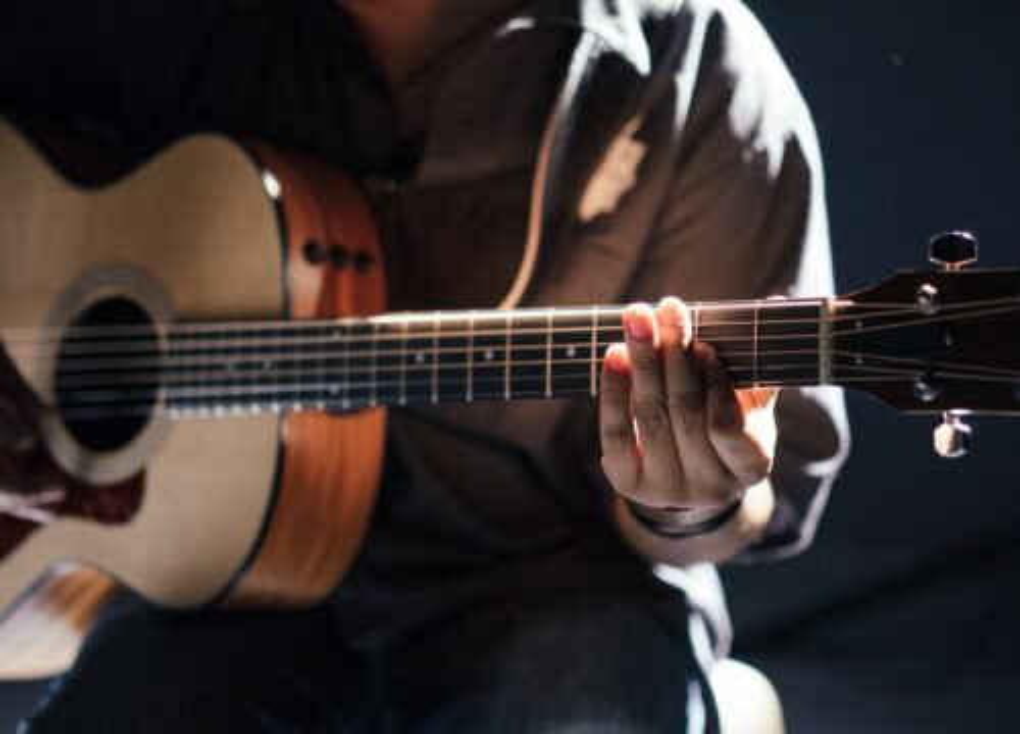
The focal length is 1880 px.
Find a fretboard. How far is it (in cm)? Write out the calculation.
Pixel: (457, 355)
Edge pixels: (127, 368), (825, 337)
Apparent size = sqrt((825 - 127)**2 + (368 - 337)**2) = 699 px
Physical size ~ 43.1 cm
Distance from the camera = focal length * physical size / apparent size = 1880 * 43.1 / 699 = 115.9 cm
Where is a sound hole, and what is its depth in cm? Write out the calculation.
Pixel: (109, 374)
Edge pixels: (96, 449), (119, 298)
Apparent size = sqrt((119 - 96)**2 + (449 - 298)**2) = 153 px
Physical size ~ 10.8 cm
Distance from the camera = focal length * physical size / apparent size = 1880 * 10.8 / 153 = 132.7 cm
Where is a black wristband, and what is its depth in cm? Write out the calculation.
Pixel: (680, 525)
Edge pixels: (631, 516), (739, 510)
Apparent size = sqrt((739 - 631)**2 + (516 - 510)**2) = 108 px
Physical size ~ 6.9 cm
Distance from the camera = focal length * physical size / apparent size = 1880 * 6.9 / 108 = 120.1 cm
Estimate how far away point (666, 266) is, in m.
1.24
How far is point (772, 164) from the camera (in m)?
1.21
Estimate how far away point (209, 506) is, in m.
1.27
